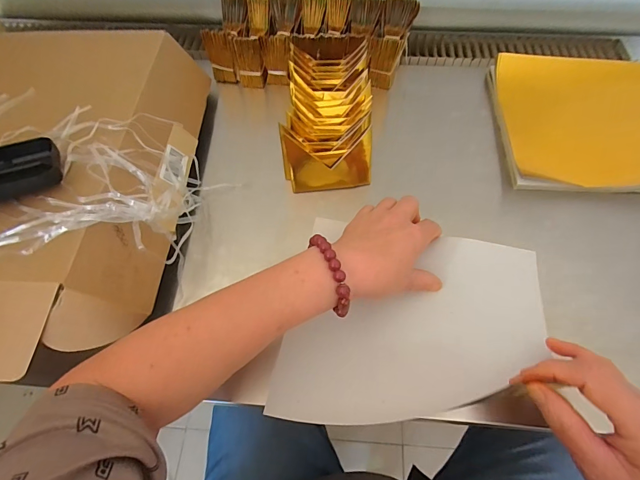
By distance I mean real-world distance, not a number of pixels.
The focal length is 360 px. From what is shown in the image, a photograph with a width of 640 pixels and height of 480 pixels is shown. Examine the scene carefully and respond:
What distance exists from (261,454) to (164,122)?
0.42 m

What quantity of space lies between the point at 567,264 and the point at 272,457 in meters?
0.41

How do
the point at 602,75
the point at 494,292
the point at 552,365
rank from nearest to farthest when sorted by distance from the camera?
the point at 552,365, the point at 494,292, the point at 602,75

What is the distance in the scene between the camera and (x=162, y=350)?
264 millimetres

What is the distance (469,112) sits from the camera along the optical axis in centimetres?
51.5

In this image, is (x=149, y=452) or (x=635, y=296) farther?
(x=635, y=296)

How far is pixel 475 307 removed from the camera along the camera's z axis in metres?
0.37

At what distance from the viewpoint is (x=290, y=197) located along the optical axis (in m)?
0.45

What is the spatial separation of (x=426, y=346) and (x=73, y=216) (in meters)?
0.34

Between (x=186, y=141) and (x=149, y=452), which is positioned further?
(x=186, y=141)

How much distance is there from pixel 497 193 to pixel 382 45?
0.24 metres

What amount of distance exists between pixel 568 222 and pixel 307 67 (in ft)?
1.24

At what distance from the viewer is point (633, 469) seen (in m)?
0.23

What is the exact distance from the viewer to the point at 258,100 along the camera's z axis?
0.55m

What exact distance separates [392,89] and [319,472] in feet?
1.76

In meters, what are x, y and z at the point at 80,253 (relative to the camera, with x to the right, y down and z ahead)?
(-0.209, 0.011, 0.317)

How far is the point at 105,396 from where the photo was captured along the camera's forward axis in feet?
0.80

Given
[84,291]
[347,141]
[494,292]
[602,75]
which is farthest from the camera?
[602,75]

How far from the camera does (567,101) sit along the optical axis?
49.9cm

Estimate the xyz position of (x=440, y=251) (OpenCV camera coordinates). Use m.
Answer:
(0.134, 0.012, 0.405)

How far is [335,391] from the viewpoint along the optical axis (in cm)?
33.8

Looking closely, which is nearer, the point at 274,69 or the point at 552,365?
the point at 552,365

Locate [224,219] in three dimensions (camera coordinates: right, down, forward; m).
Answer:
(-0.116, -0.025, 0.441)
